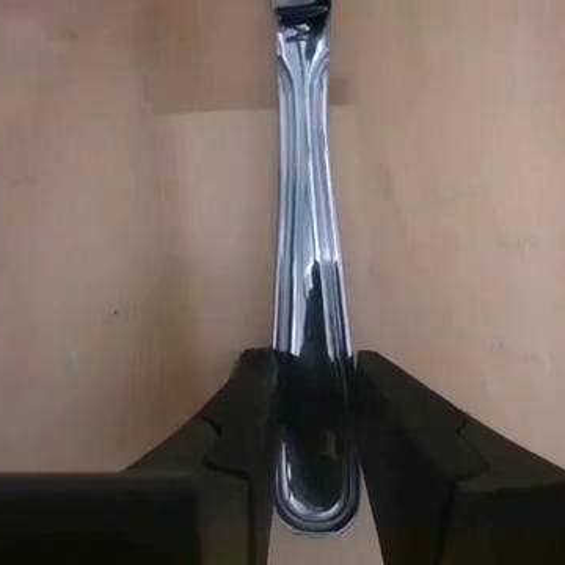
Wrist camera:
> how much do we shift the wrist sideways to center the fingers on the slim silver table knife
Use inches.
0.1 inches to the left
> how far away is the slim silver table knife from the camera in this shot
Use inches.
3.7 inches
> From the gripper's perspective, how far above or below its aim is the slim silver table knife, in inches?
0.3 inches down
